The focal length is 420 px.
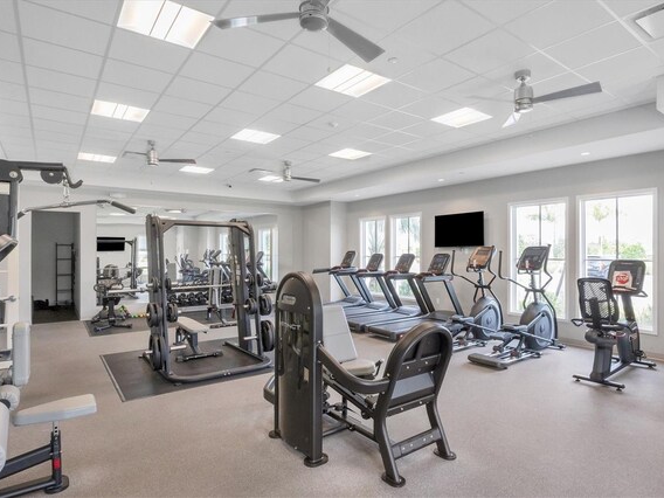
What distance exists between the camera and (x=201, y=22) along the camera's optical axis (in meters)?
3.12

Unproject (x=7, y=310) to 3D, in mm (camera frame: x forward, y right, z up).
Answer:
(5098, -3858, -731)

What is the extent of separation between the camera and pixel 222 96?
4.47 metres

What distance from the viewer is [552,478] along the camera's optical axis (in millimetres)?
2500

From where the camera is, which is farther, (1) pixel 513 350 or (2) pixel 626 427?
(1) pixel 513 350

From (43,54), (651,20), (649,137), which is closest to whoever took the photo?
(651,20)

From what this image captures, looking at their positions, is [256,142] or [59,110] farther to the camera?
[256,142]

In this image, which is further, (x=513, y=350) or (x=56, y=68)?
(x=513, y=350)

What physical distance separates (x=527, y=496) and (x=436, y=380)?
793 mm

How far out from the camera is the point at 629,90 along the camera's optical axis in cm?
419

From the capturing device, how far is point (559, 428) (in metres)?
3.21

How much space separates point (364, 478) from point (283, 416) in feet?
2.44

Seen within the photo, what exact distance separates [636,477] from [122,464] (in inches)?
129

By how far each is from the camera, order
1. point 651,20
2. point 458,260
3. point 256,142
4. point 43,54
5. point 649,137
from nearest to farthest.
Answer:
point 651,20 → point 43,54 → point 649,137 → point 256,142 → point 458,260

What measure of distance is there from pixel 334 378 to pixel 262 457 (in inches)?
31.1

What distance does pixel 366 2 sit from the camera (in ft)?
9.15

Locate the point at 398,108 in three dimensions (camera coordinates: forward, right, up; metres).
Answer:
(4.79, 0.77, 1.63)

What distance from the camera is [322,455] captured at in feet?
9.02

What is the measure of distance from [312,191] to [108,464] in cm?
827

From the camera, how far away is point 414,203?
916 cm

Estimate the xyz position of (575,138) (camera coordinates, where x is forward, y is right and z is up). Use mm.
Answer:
(5183, 3113, 1410)

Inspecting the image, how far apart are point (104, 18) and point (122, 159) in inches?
188

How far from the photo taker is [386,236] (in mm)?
9942
